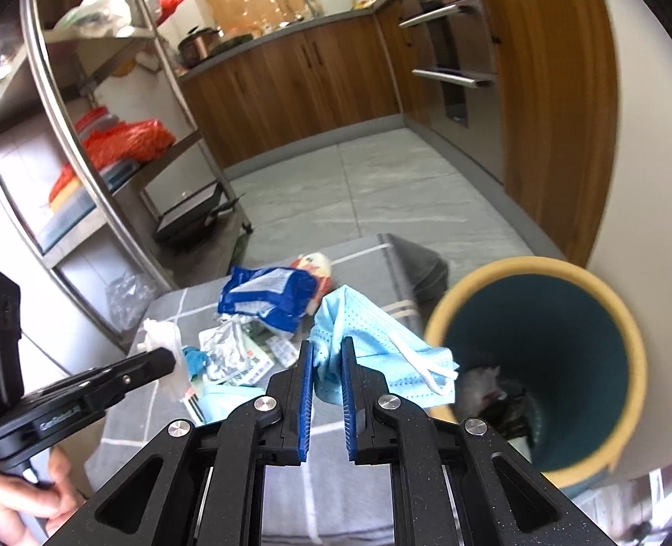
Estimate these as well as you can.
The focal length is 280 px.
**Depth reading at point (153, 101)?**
101.7 cm

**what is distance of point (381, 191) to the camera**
102.5 cm

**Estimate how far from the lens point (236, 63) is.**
118.0 cm

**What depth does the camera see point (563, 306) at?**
27.2 cm

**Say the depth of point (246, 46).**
111.2 cm

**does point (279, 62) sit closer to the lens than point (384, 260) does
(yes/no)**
no

